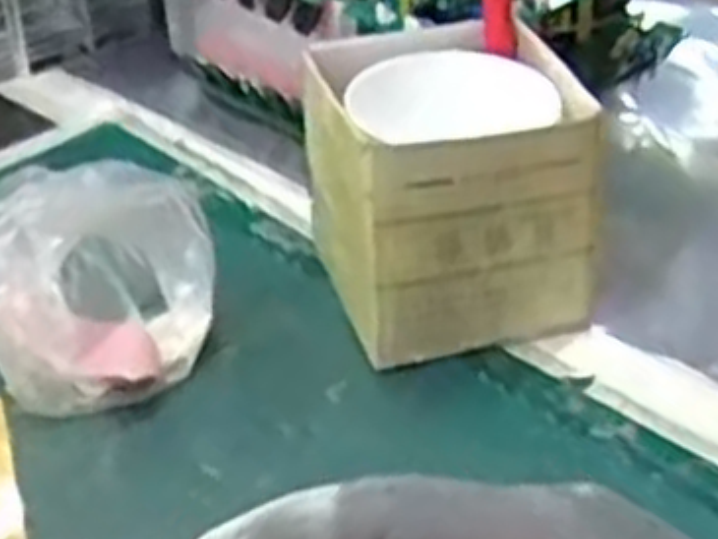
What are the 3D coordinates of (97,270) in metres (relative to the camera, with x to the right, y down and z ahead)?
(-0.120, 0.000, 0.614)

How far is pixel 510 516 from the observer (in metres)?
0.267

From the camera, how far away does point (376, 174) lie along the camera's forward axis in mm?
511

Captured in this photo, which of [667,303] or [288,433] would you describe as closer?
[288,433]

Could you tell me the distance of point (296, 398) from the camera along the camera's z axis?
55.9 centimetres

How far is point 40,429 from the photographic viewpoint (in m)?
0.547

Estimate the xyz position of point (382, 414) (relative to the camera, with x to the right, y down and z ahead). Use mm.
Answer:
(10, 60, 551)

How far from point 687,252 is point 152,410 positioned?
0.275 metres

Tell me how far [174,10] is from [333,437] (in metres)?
0.349

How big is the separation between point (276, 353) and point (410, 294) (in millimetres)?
69

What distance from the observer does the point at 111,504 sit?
1.693ft

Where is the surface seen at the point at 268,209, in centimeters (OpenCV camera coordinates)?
(-4.6, -3.1, 67.9)

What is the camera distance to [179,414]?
21.76 inches

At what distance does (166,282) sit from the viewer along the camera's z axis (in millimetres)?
591

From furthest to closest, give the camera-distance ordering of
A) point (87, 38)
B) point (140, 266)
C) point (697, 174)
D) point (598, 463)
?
point (87, 38) → point (697, 174) → point (140, 266) → point (598, 463)

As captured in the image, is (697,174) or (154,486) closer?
(154,486)

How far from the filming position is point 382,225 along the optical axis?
528 millimetres

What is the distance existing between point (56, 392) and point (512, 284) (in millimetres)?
194

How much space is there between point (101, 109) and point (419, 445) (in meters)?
0.327

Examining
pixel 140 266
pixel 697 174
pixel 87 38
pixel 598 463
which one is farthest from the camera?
pixel 87 38

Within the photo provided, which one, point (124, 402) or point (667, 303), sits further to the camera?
point (667, 303)

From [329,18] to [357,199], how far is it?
0.575 feet

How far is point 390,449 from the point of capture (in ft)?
1.754
